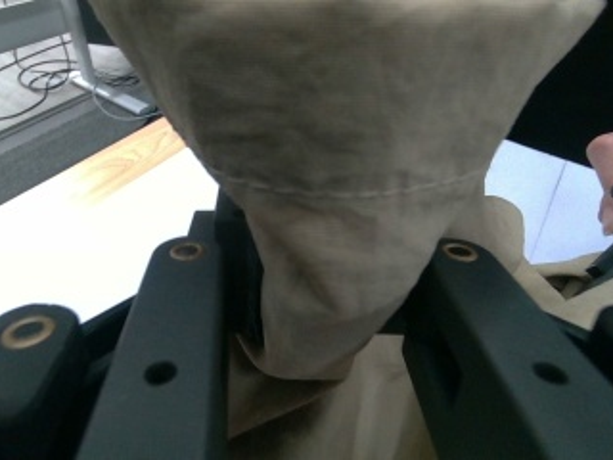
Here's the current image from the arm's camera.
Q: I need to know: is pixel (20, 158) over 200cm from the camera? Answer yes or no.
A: No
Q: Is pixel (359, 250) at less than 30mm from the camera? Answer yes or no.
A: No
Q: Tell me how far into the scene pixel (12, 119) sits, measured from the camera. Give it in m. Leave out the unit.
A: 1.599
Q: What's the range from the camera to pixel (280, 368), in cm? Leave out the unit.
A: 9.3
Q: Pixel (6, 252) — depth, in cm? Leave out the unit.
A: 37.8
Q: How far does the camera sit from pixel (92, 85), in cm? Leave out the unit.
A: 179.3
